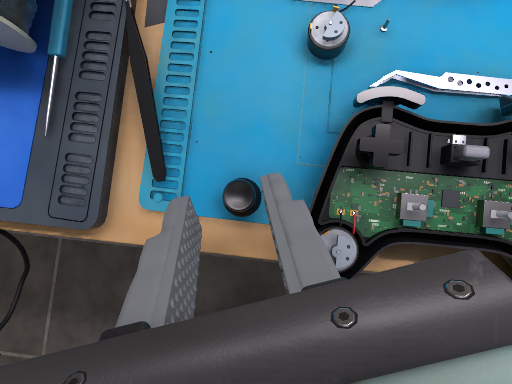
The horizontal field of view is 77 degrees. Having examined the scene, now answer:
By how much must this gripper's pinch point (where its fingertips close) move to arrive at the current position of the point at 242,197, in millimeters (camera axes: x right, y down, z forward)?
(5, -2, 25)

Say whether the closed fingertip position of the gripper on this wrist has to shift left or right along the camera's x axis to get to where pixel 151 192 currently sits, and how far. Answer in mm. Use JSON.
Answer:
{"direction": "left", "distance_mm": 52}

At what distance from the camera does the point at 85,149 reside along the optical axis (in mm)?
193

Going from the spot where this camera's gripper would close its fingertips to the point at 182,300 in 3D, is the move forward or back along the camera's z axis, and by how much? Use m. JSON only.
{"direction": "back", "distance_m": 0.050}

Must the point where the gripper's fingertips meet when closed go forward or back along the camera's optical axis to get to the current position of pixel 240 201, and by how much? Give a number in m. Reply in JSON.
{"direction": "forward", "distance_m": 0.025}

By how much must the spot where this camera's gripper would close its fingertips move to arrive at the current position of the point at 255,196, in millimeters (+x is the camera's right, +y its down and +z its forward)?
(12, -3, 25)

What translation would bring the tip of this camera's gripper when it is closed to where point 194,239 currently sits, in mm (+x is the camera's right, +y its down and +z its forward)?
(-13, 14, -18)

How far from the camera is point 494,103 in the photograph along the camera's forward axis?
0.629 feet

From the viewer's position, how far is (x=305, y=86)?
199 mm

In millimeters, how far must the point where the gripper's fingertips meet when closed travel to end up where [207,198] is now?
47

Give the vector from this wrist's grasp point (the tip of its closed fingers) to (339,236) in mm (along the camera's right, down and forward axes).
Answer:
(54, 17, 10)

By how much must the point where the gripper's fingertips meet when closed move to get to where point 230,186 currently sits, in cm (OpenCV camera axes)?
(-0.2, -0.8, 2.5)

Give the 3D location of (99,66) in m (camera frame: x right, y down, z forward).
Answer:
(-0.097, -0.078, 0.198)

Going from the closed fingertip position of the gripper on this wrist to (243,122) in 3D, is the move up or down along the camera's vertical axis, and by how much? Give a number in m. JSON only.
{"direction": "up", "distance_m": 0.048}

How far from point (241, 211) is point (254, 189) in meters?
0.014

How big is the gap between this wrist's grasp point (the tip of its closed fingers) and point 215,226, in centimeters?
4.9

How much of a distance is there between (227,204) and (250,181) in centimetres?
2.4

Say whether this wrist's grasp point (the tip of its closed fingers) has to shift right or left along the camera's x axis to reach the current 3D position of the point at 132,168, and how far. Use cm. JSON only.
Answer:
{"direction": "left", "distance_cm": 6.5}

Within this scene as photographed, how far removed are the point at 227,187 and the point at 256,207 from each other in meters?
0.025

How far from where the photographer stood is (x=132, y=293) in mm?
96
